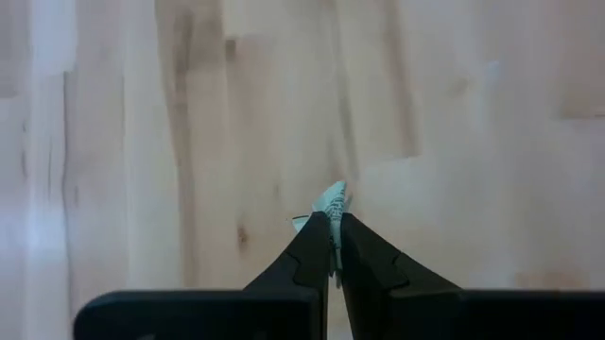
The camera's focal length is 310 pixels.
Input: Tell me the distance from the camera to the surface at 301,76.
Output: About 25.1 centimetres.
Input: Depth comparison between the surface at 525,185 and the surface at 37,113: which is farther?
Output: The surface at 37,113 is farther.
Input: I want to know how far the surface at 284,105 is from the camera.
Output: About 24.9 centimetres.
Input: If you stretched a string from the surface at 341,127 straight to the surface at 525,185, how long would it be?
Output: Just about 13.4 centimetres.
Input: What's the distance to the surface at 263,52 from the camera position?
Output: 26.0 centimetres or so.
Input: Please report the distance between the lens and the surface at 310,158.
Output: 23.8 centimetres, roughly.
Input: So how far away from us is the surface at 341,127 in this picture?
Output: Roughly 23.8 centimetres.
